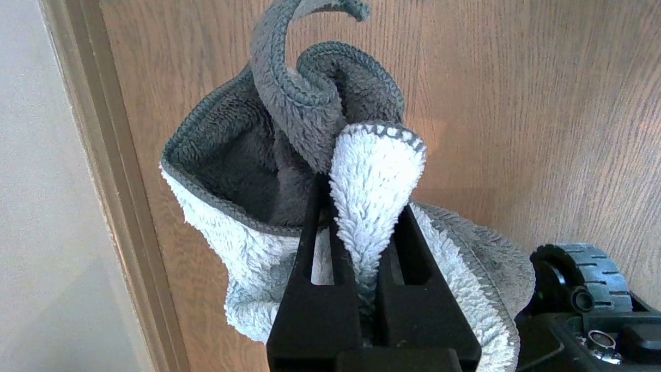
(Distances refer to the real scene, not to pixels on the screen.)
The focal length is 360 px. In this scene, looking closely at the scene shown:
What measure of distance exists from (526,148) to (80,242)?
1.998 ft

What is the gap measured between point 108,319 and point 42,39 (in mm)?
389

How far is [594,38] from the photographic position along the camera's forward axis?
430 millimetres

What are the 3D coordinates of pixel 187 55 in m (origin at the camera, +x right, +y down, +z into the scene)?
(-0.180, -0.164, 0.444)

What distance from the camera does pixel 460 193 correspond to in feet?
1.70

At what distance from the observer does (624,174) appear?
0.50m

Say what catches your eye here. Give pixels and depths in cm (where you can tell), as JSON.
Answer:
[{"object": "skirting board", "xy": [110, 184], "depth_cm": 47.9}, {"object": "grey cloth", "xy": [279, 173]}, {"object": "floor", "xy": [519, 102], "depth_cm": 46.1}]

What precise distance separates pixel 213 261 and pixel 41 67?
34.5cm

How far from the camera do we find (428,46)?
1.427 feet

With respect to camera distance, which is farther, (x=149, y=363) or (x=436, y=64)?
(x=149, y=363)

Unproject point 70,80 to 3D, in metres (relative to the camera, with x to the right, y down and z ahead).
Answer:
(-0.302, -0.122, 0.404)

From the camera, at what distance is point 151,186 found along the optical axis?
52.4 centimetres

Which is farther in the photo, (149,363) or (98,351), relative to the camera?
(149,363)

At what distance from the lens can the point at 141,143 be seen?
49.6 cm

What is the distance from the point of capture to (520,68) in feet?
1.46

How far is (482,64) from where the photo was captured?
17.42 inches

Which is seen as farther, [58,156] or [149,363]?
[149,363]

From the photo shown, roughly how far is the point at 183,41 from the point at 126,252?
31.8 centimetres
